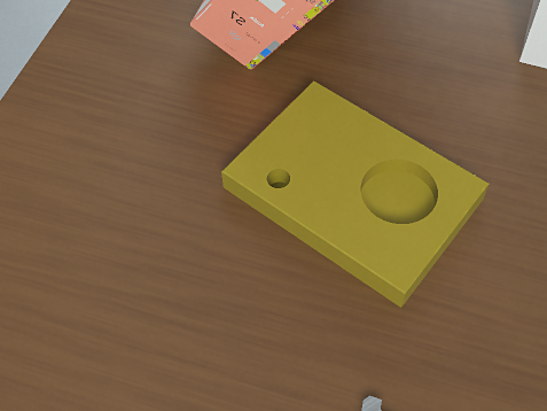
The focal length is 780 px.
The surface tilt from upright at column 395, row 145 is 90 deg.
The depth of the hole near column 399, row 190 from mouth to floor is 0.7 cm.
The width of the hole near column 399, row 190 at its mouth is 2.7 cm.
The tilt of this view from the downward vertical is 32 deg.
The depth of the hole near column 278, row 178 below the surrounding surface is 0.8 cm.
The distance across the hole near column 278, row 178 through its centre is 0.8 cm.
